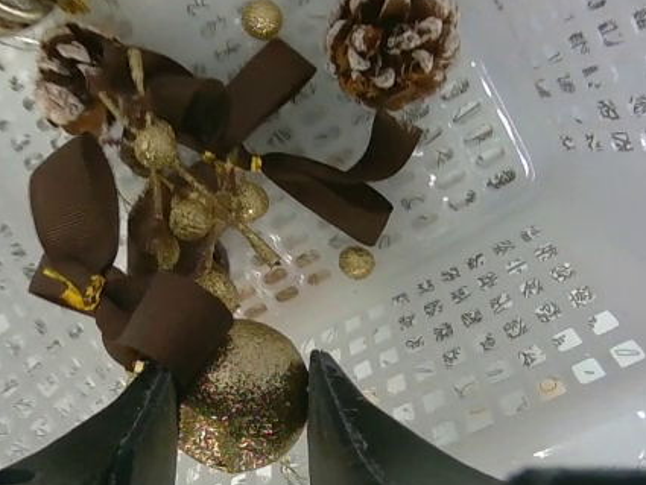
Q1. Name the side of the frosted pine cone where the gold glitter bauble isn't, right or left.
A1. right

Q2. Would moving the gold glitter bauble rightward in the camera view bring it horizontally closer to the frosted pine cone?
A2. yes

